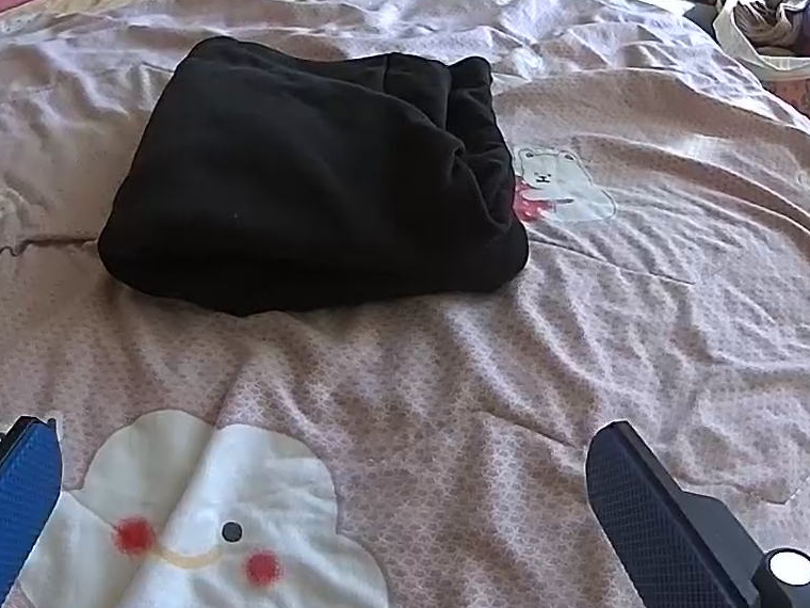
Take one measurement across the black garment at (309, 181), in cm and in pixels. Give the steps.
True span ≈ 18.1 cm
Edge pixels: (130, 167), (511, 198)
Apparent span = √((511 − 130)² + (198 − 167)²) = 382 px
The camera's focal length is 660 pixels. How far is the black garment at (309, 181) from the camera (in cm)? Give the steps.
Depth = focal length × true span ÷ apparent span = 660 × 18.1 ÷ 382 = 31.3 cm
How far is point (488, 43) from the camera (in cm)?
57.3
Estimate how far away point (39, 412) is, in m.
0.254
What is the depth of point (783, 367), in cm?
24.9
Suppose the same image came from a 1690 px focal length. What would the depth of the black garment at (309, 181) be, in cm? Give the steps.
Depth = focal length × true span ÷ apparent span = 1690 × 18.1 ÷ 382 = 80.1 cm
